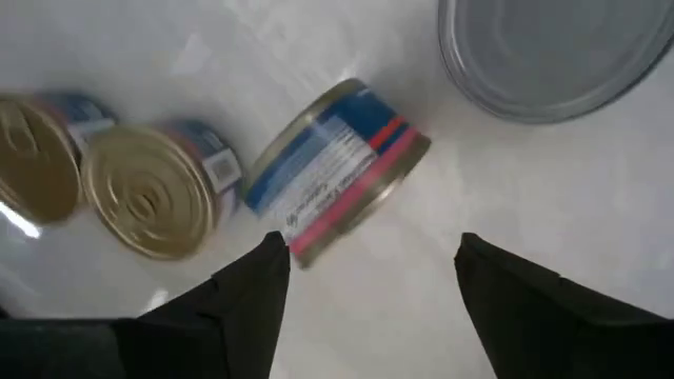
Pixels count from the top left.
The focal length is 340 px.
[request] The distance from the gripper fingertips to the blue-and-red labelled tin near [350, 147] is what?
A) 4.0 cm
B) 8.2 cm
C) 16.7 cm
[reply] A)
[request] Right or left: which way to slide the gripper toward the gold lid near [40, 190]?
A) right
B) left
[reply] B)
[request] How much farther forward along the gripper's axis is the gold lid near [40, 190] than the fingertips?
A) 2.5 cm
B) 10.4 cm
C) 21.1 cm
D) 5.1 cm
[reply] B)
